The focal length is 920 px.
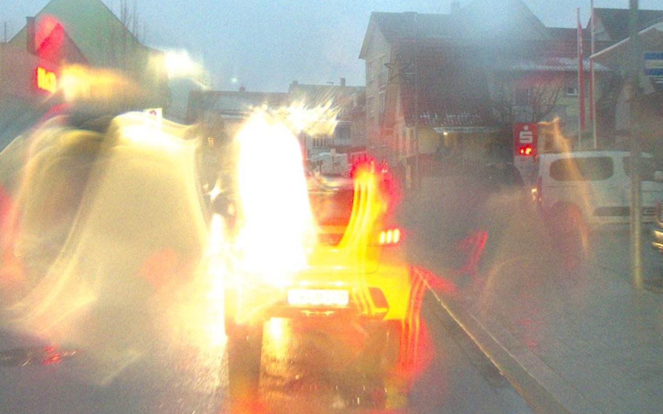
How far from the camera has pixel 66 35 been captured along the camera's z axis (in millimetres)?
50081

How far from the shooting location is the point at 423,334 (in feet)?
26.0

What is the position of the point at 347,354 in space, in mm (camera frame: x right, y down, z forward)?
(127, 1146, 7611)

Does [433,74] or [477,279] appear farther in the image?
[433,74]

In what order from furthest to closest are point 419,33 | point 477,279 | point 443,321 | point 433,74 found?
point 419,33 → point 433,74 → point 477,279 → point 443,321

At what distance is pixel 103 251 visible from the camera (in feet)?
74.4

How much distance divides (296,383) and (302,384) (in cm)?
6

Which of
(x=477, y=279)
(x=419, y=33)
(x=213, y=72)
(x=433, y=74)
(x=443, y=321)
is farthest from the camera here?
(x=419, y=33)

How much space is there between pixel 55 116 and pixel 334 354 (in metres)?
27.3

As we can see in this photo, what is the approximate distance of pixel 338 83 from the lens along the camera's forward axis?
25.1 ft

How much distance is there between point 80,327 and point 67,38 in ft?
144

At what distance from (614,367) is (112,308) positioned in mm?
5532

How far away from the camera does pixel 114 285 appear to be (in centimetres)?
1228

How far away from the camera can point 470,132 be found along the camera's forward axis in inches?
2105

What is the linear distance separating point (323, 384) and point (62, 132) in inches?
1104

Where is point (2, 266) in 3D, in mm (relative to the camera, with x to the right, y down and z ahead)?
(-5372, 927, 15107)

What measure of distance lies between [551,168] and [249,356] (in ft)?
46.9

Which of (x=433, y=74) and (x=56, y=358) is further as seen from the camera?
(x=433, y=74)

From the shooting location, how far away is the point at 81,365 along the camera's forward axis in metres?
7.19

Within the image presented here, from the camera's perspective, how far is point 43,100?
1201 inches

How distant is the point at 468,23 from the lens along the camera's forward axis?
6462 centimetres

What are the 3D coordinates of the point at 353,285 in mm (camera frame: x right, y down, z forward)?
(179, 614, 7638)

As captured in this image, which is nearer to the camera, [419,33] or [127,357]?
[127,357]
